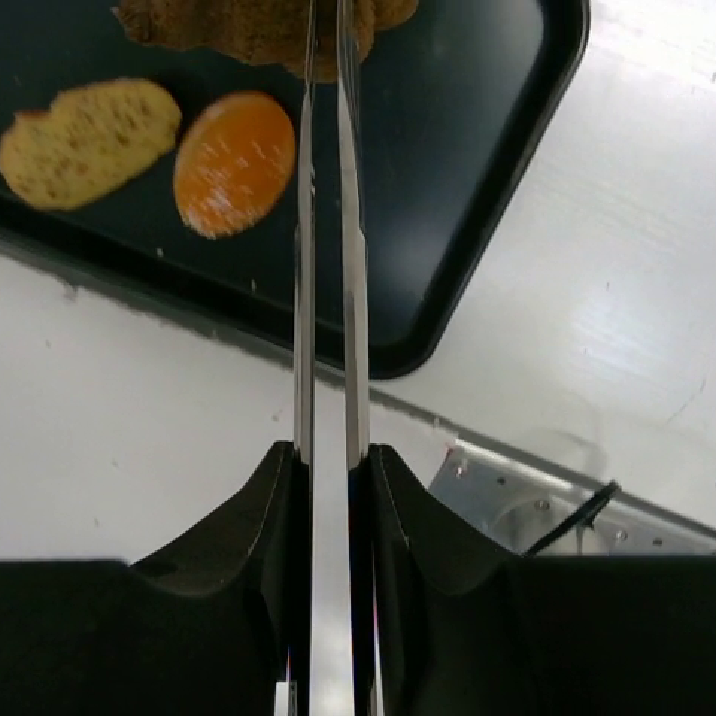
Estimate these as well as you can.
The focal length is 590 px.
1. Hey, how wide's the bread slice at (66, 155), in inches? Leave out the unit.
2.4
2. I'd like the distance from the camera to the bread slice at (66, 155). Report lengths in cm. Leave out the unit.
32.0
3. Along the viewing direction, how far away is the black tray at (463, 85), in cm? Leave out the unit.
29.5
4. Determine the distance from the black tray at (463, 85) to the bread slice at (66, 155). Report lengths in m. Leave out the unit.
0.216
